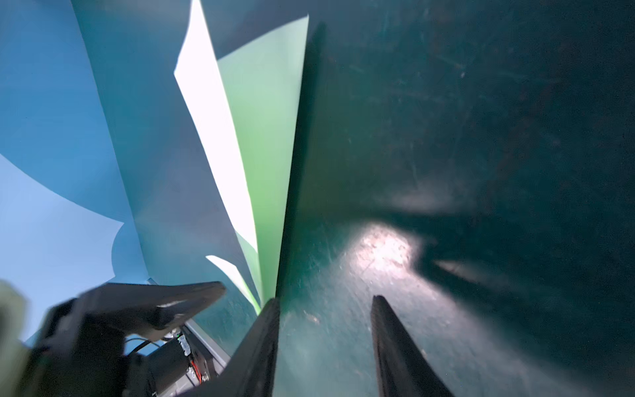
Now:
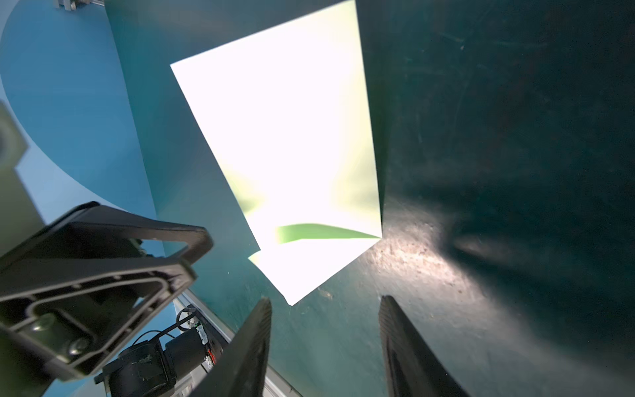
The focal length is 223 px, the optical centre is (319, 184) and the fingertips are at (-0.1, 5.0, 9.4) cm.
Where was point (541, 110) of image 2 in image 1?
[550, 153]
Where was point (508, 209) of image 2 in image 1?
[508, 253]
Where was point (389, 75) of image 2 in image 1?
[381, 97]
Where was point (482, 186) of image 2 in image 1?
[481, 226]
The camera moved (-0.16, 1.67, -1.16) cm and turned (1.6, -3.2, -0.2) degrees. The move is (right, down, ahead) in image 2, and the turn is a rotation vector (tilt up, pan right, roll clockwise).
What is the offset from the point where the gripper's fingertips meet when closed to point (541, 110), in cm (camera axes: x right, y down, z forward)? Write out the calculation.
Same point in image 1: (550, 153)
Lens distortion: small
With the camera's turn undone = (550, 153) rotated by (-1.6, 3.2, 0.2) degrees = (577, 158)
Disparity in y = 158 - 110 = 48 px
Pixels from centre = 158 - 184 = -26 px
Depth = (focal length × move down - pixels from centre × move ahead) / disparity = (223 × 1.67 - (-26) × (-1.16)) / 48 = (372.41 - 30.16) / 48 = 342.25 / 48 = 7.1 cm
Right of the camera ≈ 7.1 cm
Down from the camera ≈ -2.2 cm
From the fingertips = (right, down, depth) - fingertips = (7.1, -2.2, 7.1) - (-0.1, 5.0, 9.4) = (7.2, -7.2, -2.3) cm
Between the fingers? no
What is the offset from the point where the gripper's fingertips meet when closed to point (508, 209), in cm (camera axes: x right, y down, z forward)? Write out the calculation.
Same point in image 1: (508, 253)
Lens distortion: small
With the camera's turn undone = (508, 253) rotated by (-1.6, 3.2, 0.2) degrees = (532, 264)
Disparity in y = 264 - 209 = 55 px
Pixels from centre = 264 - 184 = 80 px
Depth = (focal length × move down - pixels from centre × move ahead) / disparity = (223 × 1.67 - 80 × (-1.16)) / 55 = (372.41 - (-92.8)) / 55 = 465.21 / 55 = 8.5 cm
Right of the camera = (x - centre x) × depth / focal length = (508 - 319) × 8.5 / 223 = 7.2 cm
Down from the camera = (y - centre y) × depth / focal length = (209 - 184) × 8.5 / 223 = 1.0 cm
From the fingertips = (right, down, depth) - fingertips = (7.2, 1.0, 8.5) - (-0.1, 5.0, 9.4) = (7.3, -4.0, -0.9) cm
Between the fingers? no
